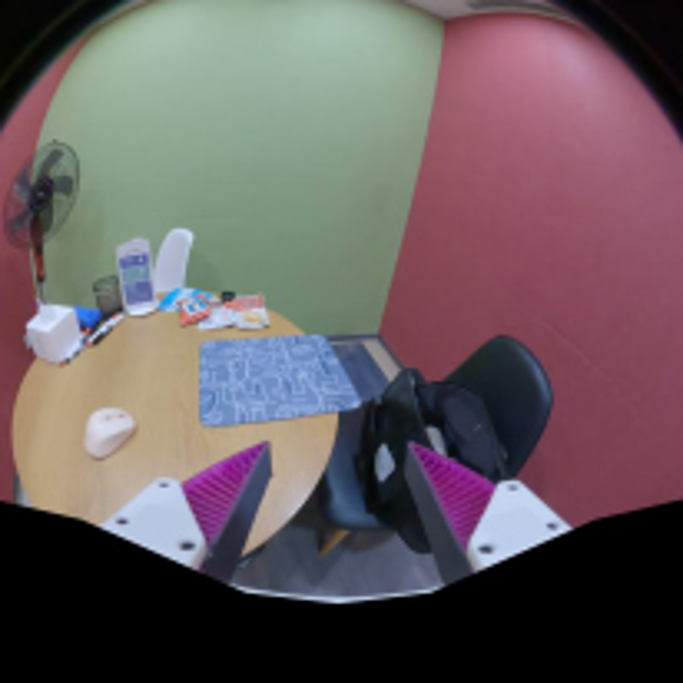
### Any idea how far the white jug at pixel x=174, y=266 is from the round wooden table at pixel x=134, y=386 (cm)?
~76.1 centimeters.

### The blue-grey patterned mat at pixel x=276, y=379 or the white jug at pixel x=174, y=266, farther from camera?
The white jug.

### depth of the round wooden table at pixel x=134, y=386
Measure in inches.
~18.1 inches.

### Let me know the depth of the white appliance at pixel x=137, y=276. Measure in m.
~0.608 meters.

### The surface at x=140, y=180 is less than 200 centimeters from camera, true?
Yes.

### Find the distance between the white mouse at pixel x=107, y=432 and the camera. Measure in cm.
~32.3 centimeters.

